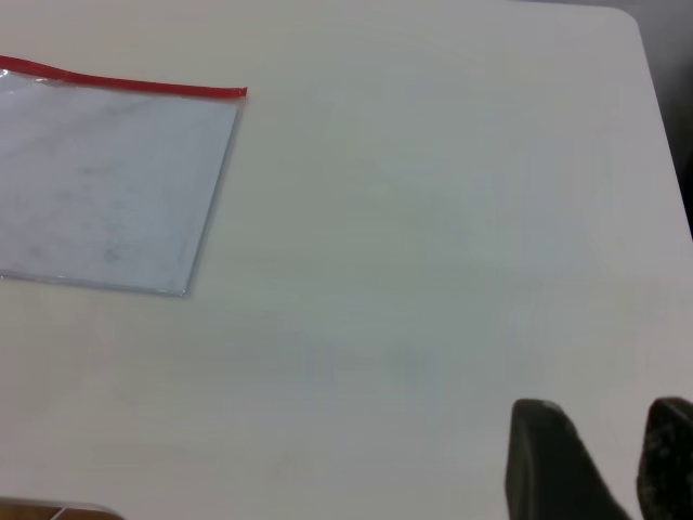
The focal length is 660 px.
What's the distance to point column 482, row 159 from the camera position? No need to be exact. 0.62 m
What's the distance to the bag located at column 109, row 183 from the camera position? No need to be exact. 0.59 m
What's the distance to point column 513, row 402 from the camera position? No need to be exact. 0.49 m
What's the distance to point column 79, row 125 from the camera position? No need to be exact. 0.63 m
What's the distance to point column 180, row 68 from the camera position? No need to be exact. 0.67 m
What's the distance to point column 639, row 183 from the camera position? No need to be exact. 0.60 m
